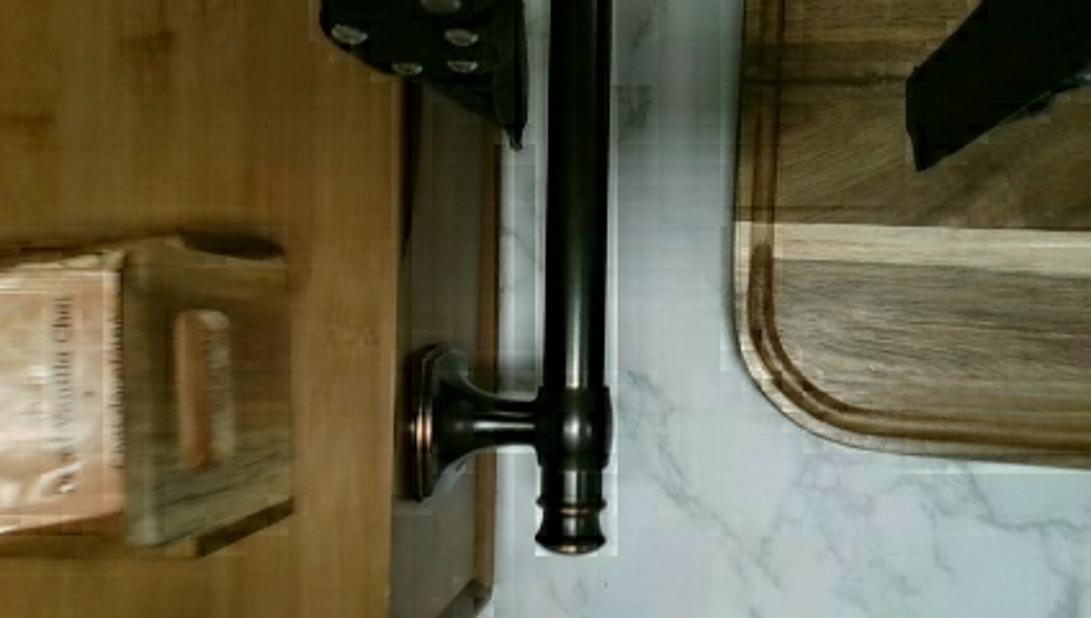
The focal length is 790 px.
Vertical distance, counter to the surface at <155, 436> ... 19cm
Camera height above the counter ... 35cm
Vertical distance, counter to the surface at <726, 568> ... 0cm
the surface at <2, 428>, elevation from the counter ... 18cm
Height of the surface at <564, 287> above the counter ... 8cm
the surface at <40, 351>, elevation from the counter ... 18cm
